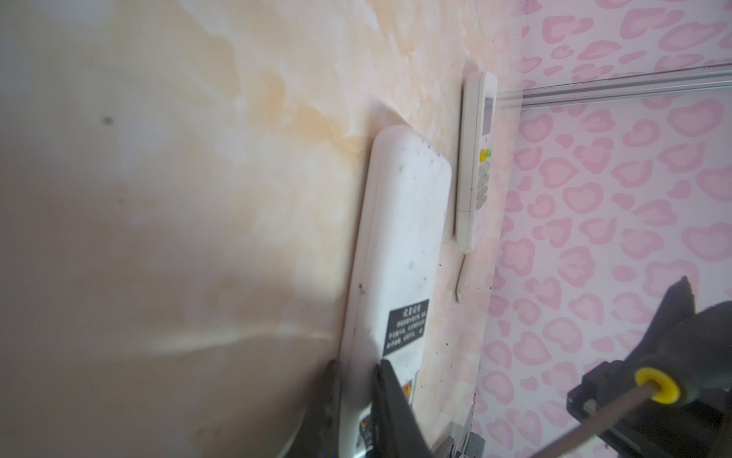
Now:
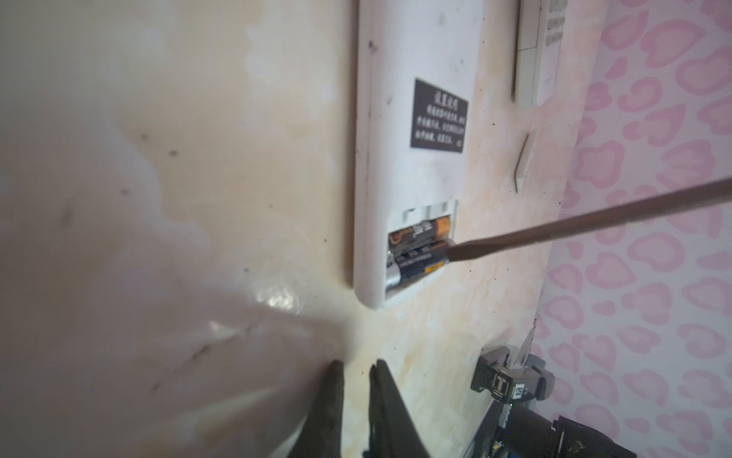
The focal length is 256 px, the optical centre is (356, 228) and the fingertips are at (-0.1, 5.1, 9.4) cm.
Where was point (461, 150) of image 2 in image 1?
[422, 333]
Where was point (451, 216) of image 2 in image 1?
[412, 382]
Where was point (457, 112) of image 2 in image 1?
[420, 311]
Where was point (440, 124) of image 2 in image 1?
[406, 329]
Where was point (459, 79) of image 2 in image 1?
[422, 290]
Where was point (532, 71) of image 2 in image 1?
[467, 226]
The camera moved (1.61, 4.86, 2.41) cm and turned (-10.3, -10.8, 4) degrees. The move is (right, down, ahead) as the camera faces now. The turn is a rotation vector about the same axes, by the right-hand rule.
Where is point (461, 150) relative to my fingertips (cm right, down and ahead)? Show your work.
Match in image 1: (422, 333)
Lens distortion: small, but non-square pixels can throw off triangulation
Depth by eye ≈ 9.6 cm
Right of the camera = (x − centre x) × depth ÷ focal length = (461 − 356) × 9.6 ÷ 256 = 3.9 cm
Down from the camera = (y − centre y) × depth ÷ focal length = (150 − 228) × 9.6 ÷ 256 = -2.9 cm
From the fingertips = (right, down, depth) − fingertips = (3.9, -2.9, 9.6) − (-0.1, 5.1, 9.4) = (4.0, -8.0, 0.2) cm
Is that point where the fingertips would close? no
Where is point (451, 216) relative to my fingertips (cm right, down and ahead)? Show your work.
Match in image 1: (412, 382)
Lens distortion: small, but non-square pixels can throw off triangulation
Depth by eye ≈ 11.0 cm
Right of the camera = (x − centre x) × depth ÷ focal length = (451 − 356) × 11.0 ÷ 256 = 4.1 cm
Down from the camera = (y − centre y) × depth ÷ focal length = (216 − 228) × 11.0 ÷ 256 = -0.5 cm
From the fingertips = (right, down, depth) − fingertips = (4.1, -0.5, 11.0) − (-0.1, 5.1, 9.4) = (4.2, -5.6, 1.6) cm
Is that point where the fingertips would close? no
